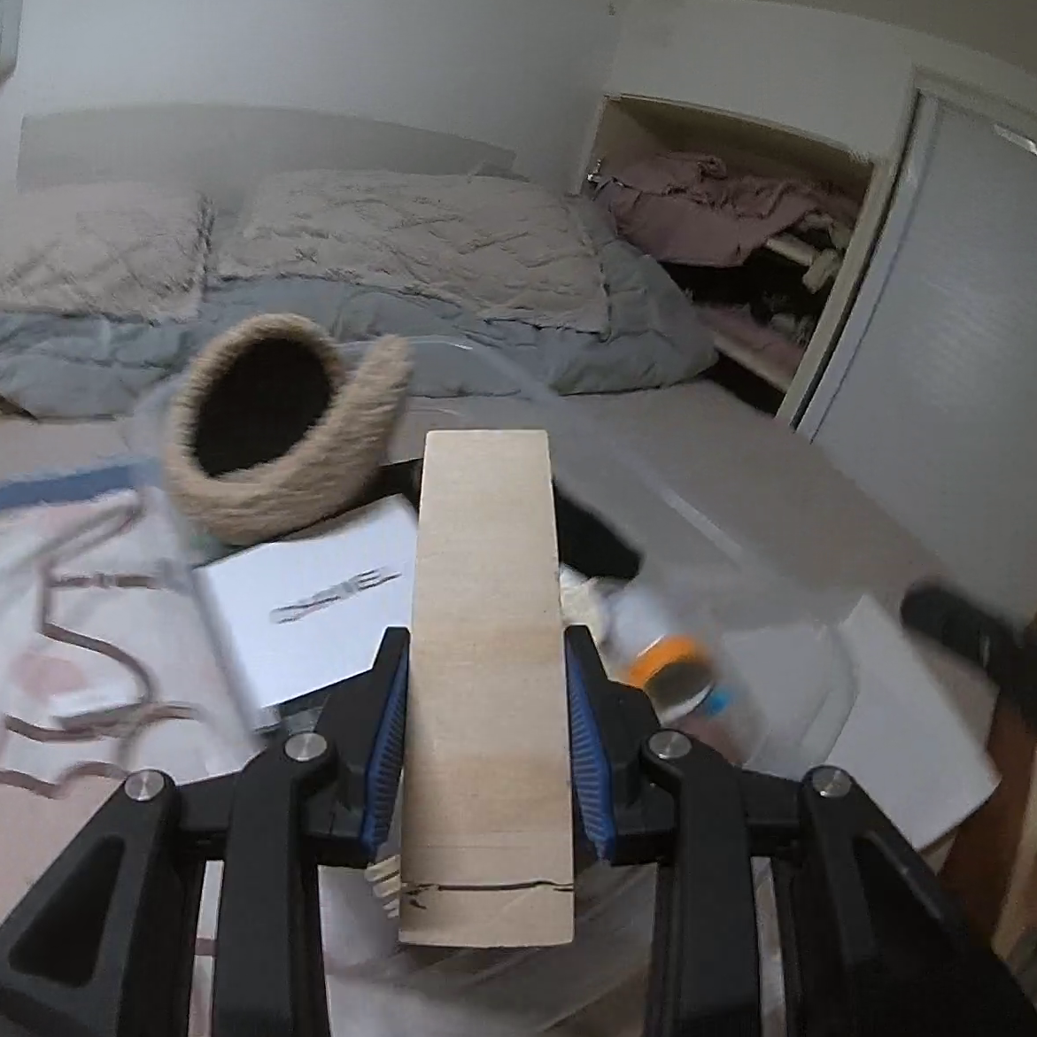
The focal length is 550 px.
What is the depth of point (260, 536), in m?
0.246
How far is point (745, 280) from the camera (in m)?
1.135
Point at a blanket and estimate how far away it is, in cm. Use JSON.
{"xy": [499, 247], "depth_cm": 87.2}
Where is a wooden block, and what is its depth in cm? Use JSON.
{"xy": [489, 875], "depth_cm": 8.2}
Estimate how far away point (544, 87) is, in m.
1.076
